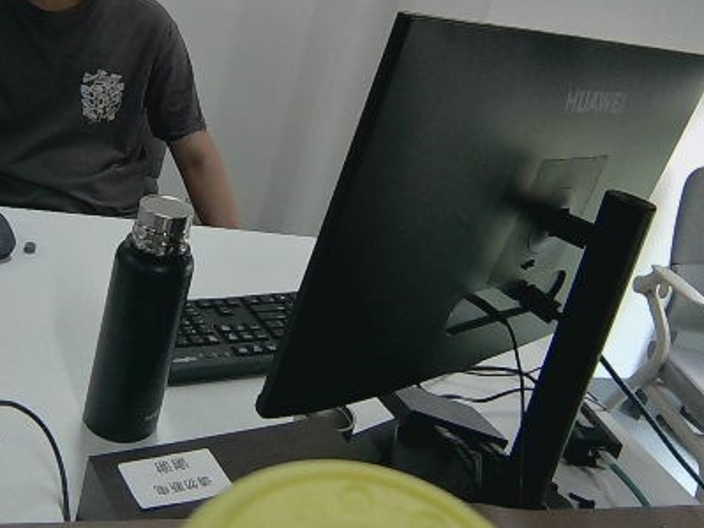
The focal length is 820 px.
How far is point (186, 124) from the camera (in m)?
1.531
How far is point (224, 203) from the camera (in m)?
1.549
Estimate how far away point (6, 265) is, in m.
1.001
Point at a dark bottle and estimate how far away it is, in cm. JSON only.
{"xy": [152, 271], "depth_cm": 69.5}
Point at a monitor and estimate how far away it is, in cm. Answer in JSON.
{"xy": [498, 133], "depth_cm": 60.8}
